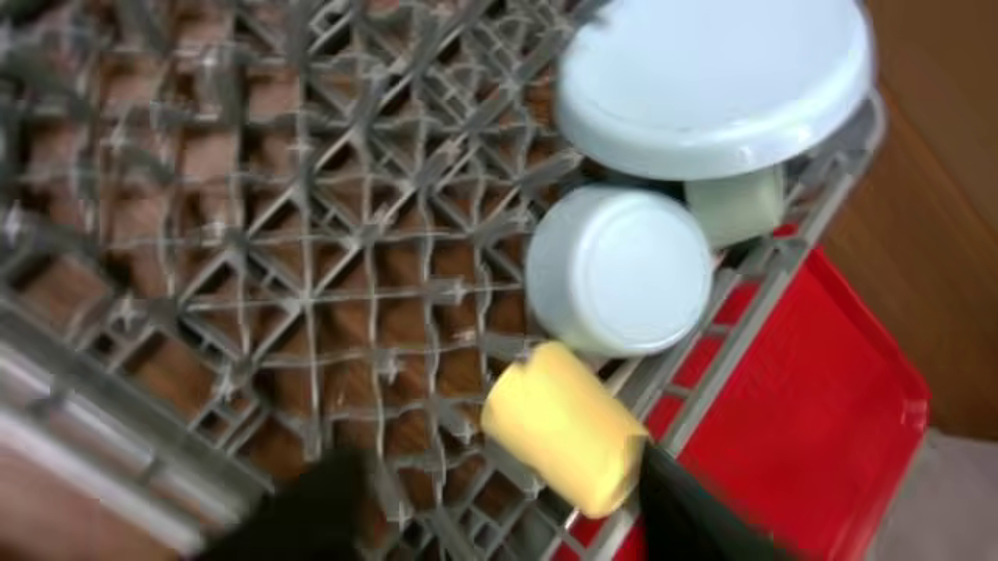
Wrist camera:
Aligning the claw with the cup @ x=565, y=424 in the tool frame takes 3.6 centimeters to the right and 12.2 centimeters down.
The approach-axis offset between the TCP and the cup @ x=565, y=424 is 14.6 centimeters.
